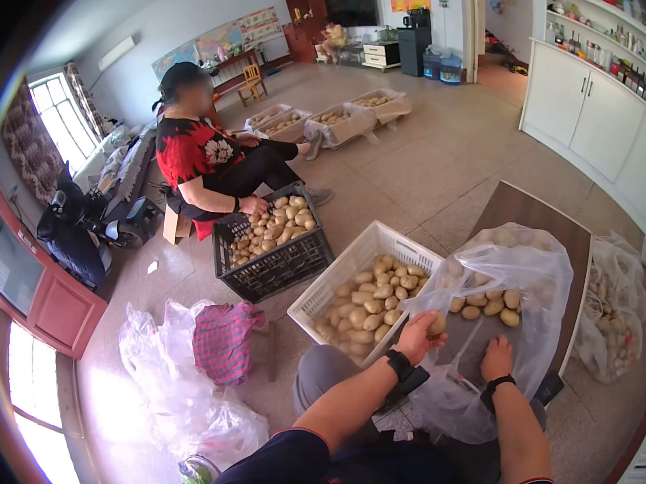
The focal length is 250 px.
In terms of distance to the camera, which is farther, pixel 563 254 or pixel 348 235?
pixel 348 235

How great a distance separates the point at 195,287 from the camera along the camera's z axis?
4.406 ft

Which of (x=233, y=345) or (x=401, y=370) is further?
(x=233, y=345)

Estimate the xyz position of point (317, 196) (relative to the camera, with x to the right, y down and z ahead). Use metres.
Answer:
(-0.035, -0.267, 1.463)

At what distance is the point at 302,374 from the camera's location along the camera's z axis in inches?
17.99

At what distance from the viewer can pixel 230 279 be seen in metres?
0.988

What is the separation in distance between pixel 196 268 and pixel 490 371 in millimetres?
1573

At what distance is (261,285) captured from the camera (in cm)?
110.7

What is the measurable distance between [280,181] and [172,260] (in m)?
1.028

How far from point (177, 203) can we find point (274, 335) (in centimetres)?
77.8

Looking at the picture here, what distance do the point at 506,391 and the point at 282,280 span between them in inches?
38.85

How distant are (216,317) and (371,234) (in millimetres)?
709

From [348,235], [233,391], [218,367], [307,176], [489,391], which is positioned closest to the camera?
[489,391]

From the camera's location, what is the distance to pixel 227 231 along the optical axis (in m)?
1.227

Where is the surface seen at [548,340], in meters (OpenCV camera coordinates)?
(0.603, 0.267, 0.422)

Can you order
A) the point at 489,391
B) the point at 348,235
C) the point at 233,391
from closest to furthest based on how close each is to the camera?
1. the point at 489,391
2. the point at 233,391
3. the point at 348,235

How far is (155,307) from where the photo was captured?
1.286 m

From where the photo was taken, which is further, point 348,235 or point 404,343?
point 348,235

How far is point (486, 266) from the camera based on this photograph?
0.569 meters

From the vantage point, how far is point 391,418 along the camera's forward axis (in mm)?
729

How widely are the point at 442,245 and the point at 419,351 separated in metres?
0.781

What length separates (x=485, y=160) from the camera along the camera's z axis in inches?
54.07

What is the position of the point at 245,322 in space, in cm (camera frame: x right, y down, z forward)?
(-28.7, 28.8, 84.1)
